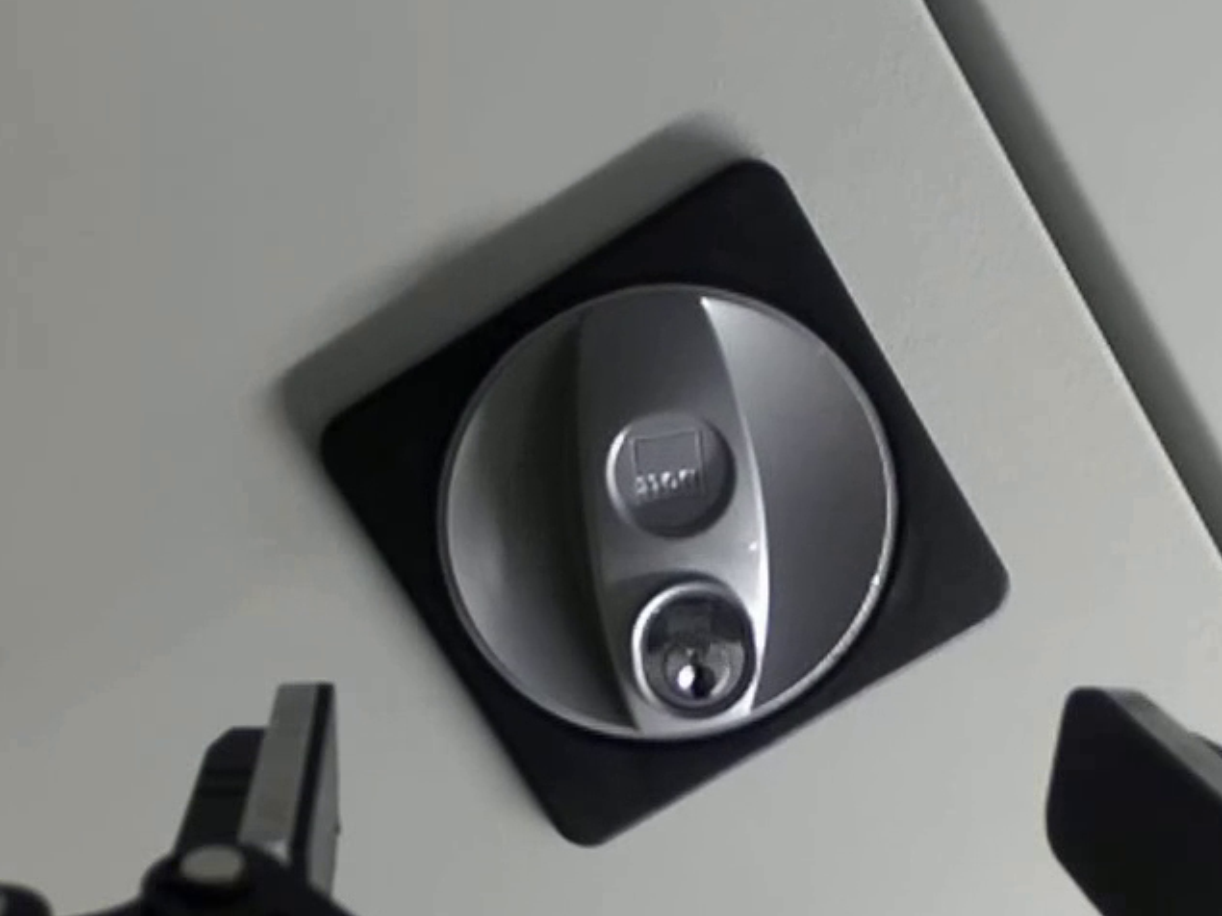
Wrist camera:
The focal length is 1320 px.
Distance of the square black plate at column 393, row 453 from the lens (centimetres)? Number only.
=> 21.6
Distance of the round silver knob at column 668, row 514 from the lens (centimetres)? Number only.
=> 20.6
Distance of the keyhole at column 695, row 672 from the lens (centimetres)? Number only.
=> 21.0
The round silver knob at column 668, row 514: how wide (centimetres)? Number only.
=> 7.4
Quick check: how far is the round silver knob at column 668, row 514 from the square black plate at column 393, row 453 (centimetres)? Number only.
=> 4.6
